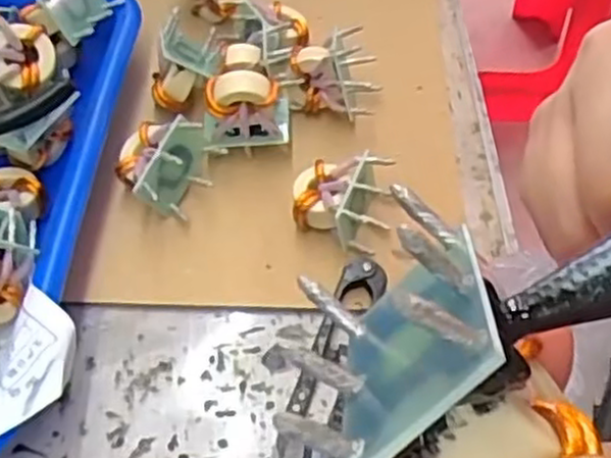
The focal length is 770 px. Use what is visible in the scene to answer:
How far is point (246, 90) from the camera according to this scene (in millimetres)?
334

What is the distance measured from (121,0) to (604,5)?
32.96 inches

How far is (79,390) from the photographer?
301 mm

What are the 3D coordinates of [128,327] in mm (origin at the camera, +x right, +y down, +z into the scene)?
(-72, 40, 317)

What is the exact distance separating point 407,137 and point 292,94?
59 millimetres

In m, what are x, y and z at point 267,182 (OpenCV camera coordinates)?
(-0.017, -0.022, 0.354)

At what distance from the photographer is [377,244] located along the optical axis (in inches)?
13.17

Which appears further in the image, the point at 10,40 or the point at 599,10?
the point at 599,10

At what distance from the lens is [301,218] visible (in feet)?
1.086

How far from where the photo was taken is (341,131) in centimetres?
37.2

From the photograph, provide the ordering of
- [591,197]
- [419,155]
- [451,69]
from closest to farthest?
[591,197] → [419,155] → [451,69]

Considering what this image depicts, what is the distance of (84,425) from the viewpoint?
0.294 m

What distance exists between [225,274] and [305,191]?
4.9 centimetres

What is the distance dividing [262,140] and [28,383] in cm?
14.6

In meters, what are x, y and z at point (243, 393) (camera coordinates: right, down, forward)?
(-0.024, 0.063, 0.302)

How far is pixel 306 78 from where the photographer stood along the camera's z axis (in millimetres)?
362

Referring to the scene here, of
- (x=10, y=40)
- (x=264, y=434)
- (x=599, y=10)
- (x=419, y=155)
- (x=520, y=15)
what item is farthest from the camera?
(x=520, y=15)

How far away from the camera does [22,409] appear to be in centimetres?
26.2

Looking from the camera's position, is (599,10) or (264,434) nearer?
(264,434)

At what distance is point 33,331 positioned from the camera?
0.902 ft

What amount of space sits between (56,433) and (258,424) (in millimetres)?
75

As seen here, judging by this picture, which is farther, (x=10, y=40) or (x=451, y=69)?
(x=451, y=69)

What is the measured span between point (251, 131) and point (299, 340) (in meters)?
0.099
